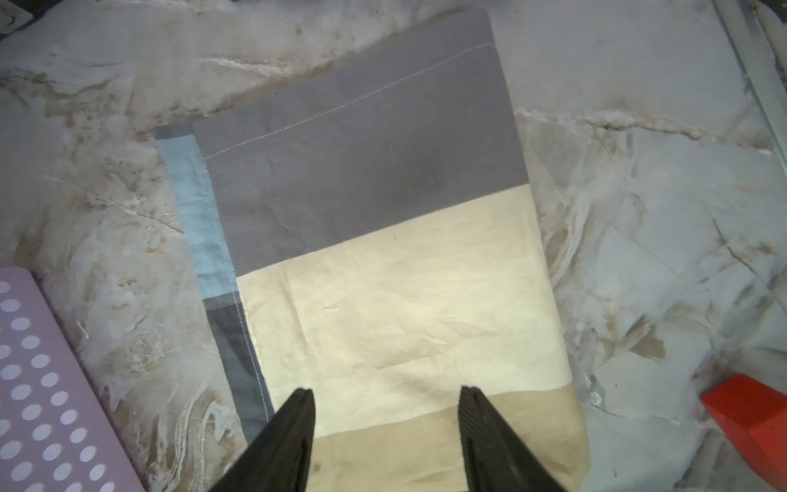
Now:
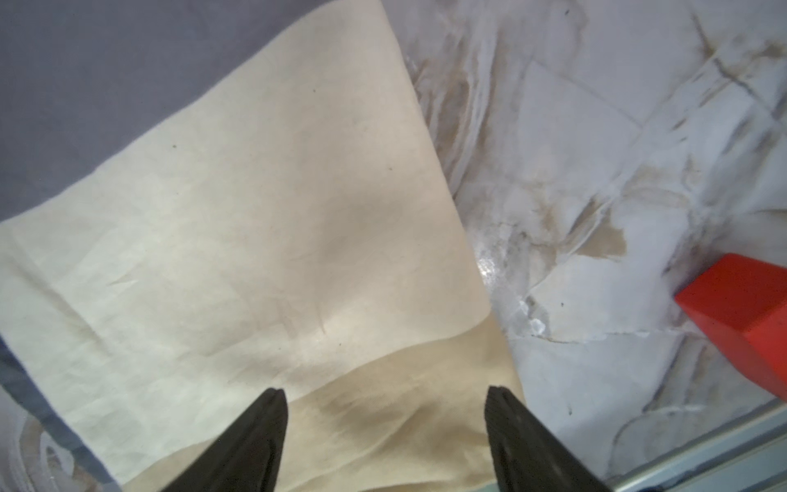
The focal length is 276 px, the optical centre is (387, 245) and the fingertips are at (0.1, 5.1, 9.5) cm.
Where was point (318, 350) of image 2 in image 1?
[451, 381]
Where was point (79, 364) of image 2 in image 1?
[290, 356]
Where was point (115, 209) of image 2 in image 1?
[346, 265]
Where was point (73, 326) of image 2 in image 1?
[296, 330]
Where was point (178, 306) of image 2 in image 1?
[361, 331]
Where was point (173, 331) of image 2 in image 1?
[354, 347]
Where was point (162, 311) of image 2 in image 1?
[349, 332]
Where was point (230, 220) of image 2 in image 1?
[412, 285]
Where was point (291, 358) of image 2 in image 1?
[432, 382]
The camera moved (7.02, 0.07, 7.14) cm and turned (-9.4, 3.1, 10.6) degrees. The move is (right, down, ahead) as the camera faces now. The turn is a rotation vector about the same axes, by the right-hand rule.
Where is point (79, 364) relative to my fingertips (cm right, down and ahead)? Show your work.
Same point in image 1: (290, 356)
Lens distortion: small
Corrected for the turn = (290, 356) rotated by (9.4, -3.1, -10.6) degrees = (296, 324)
Parallax in x = 296 - 79 = 217 px
Pixels from centre = 296 - 387 = -91 px
Depth = (focal length * move right - pixels from centre * move ahead) / parallax = (276 * 7.02 - (-91) * 7.14) / 217 = (1937.52 - (-649.74)) / 217 = 2587.26 / 217 = 11.9 cm
Right of the camera: about -13.3 cm
Down from the camera: about 4.8 cm
Offset = (right, down, depth) - fingertips = (-13.3, 4.8, 11.9) - (0.1, 5.1, 9.5) = (-13.4, -0.3, 2.4) cm
Would the fingertips close on that exact spot? no
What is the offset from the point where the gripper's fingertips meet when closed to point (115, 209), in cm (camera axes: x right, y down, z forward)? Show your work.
Same point in image 1: (346, 265)
Lens distortion: small
Corrected for the turn = (346, 265) rotated by (9.4, -3.1, -10.6) degrees = (331, 229)
Parallax in x = 331 - 115 = 216 px
Pixels from centre = 331 - 387 = -56 px
Depth = (focal length * move right - pixels from centre * move ahead) / parallax = (276 * 7.02 - (-56) * 7.14) / 216 = (1937.52 - (-399.84)) / 216 = 2337.36 / 216 = 10.8 cm
Right of the camera = (x - centre x) * depth / focal length = (115 - 387) * 10.8 / 276 = -10.6 cm
Down from the camera = (y - centre y) * depth / focal length = (209 - 245) * 10.8 / 276 = -1.4 cm
Offset = (right, down, depth) - fingertips = (-10.6, -1.4, 10.8) - (0.1, 5.1, 9.5) = (-10.7, -6.5, 1.3) cm
Would the fingertips close on that exact spot? no
